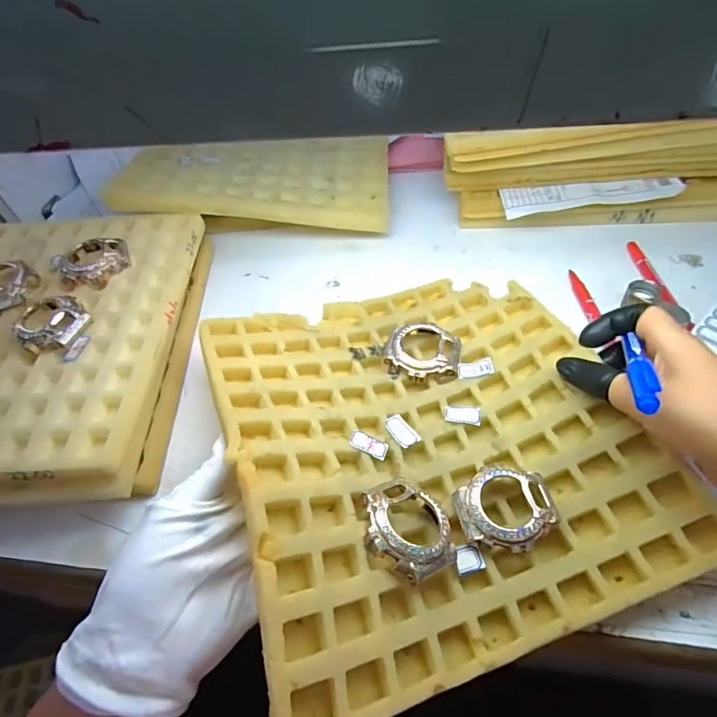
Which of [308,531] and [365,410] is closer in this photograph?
[308,531]

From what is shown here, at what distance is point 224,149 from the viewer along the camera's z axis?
0.480m

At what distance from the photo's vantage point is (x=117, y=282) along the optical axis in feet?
1.237

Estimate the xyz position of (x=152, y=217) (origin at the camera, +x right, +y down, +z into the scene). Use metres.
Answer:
(-0.191, -0.131, 0.427)

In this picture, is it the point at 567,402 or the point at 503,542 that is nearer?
the point at 503,542

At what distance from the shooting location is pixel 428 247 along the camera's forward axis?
447 mm

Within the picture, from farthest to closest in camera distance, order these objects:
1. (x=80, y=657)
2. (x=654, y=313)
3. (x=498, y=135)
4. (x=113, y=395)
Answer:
1. (x=498, y=135)
2. (x=113, y=395)
3. (x=654, y=313)
4. (x=80, y=657)

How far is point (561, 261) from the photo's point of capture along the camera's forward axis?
0.414 metres

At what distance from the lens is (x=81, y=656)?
205 mm

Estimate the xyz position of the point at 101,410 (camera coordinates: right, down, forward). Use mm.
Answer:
(-170, 34, 304)

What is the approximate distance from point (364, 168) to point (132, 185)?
0.734 feet

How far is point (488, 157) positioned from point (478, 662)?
13.64 inches

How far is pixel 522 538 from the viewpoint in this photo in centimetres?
24.9

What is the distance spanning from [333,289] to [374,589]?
266mm

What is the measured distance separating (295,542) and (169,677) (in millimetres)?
82

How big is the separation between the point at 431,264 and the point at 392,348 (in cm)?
12.8

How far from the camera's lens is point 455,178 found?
426 mm

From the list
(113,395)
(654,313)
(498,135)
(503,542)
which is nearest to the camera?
(503,542)

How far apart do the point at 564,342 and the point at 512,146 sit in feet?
0.535

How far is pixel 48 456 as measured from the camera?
28.3cm

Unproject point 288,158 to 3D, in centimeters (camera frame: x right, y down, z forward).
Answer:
(-7.2, -20.7, 47.6)

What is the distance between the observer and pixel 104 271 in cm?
37.3

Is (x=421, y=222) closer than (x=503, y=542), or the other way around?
(x=503, y=542)
